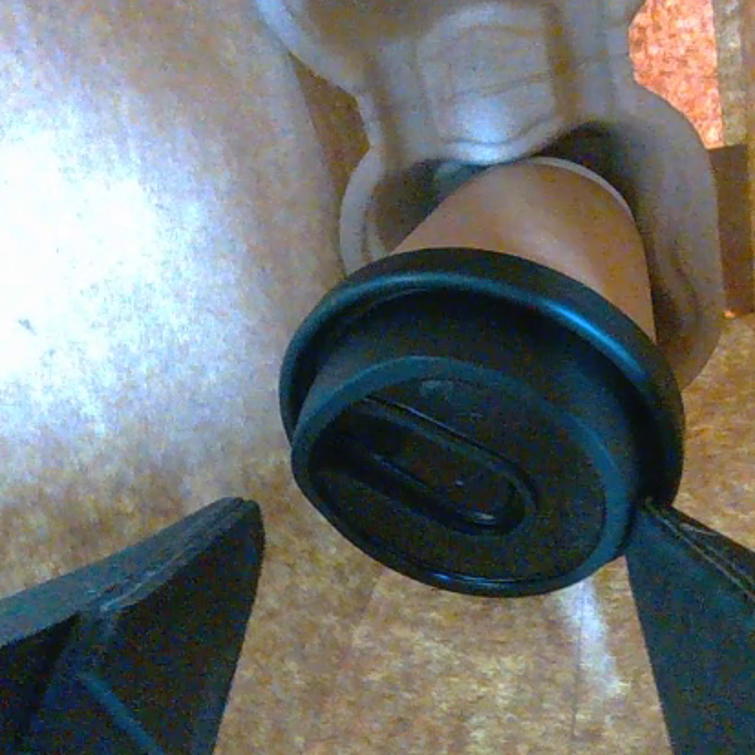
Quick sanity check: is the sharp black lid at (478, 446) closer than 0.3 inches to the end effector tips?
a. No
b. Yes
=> a
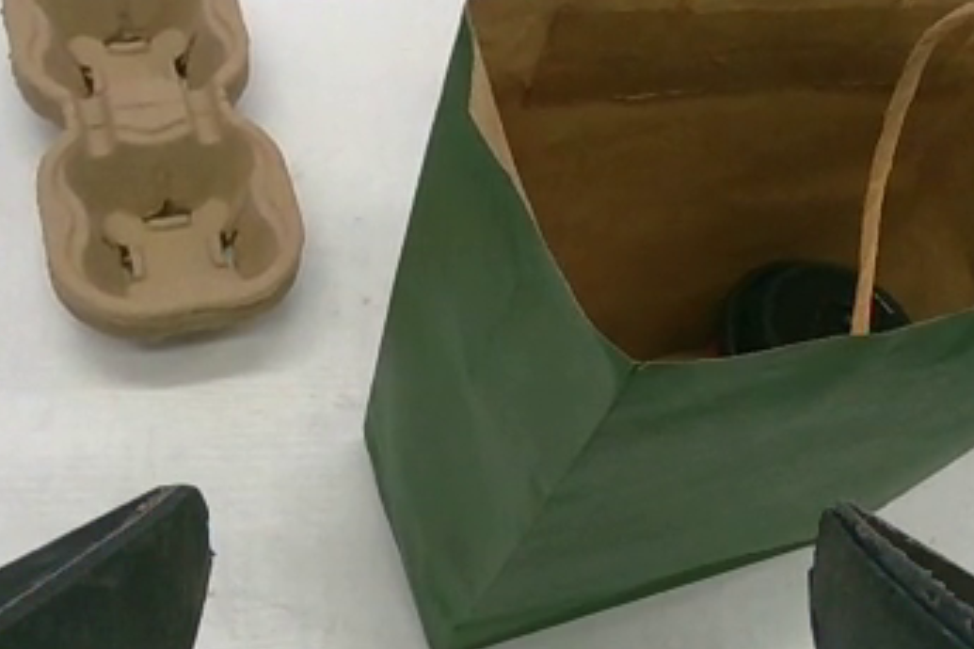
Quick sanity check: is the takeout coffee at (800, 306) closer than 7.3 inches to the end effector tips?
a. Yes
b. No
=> b
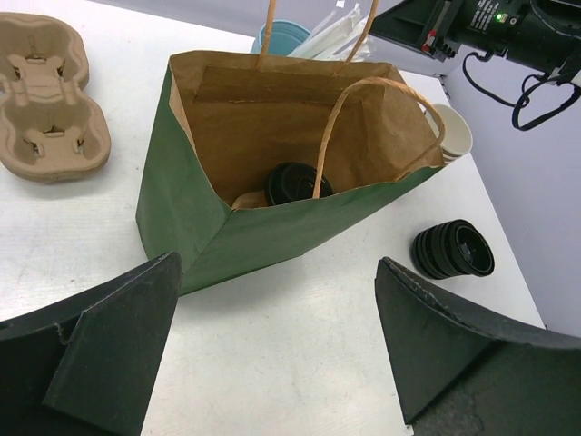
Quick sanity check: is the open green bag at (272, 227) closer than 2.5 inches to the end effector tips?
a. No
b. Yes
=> a
